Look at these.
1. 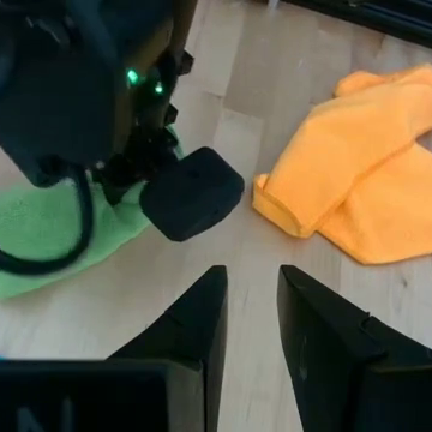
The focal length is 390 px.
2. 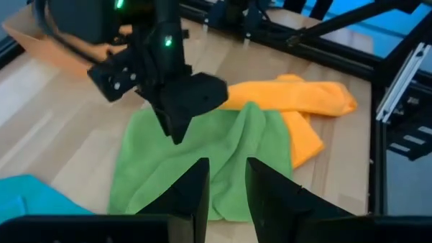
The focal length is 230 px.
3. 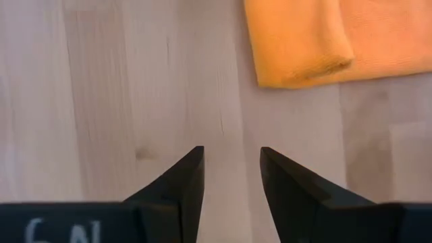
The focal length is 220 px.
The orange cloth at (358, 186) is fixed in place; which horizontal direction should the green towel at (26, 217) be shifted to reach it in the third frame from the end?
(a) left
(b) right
b
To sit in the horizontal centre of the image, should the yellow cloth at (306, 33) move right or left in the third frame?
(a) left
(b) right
a
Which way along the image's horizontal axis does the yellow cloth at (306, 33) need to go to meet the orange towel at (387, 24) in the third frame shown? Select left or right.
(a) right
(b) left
a
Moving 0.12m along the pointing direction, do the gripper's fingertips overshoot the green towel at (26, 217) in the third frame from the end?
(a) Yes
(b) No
b
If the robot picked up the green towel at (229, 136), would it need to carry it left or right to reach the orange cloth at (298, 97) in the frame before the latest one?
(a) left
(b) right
b
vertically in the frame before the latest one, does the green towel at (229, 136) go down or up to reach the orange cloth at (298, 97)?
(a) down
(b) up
b
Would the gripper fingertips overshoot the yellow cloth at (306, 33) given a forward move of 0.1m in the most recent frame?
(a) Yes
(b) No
a
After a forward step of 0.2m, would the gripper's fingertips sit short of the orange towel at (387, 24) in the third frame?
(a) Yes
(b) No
b
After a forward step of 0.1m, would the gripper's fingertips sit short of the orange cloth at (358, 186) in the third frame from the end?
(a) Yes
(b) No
a
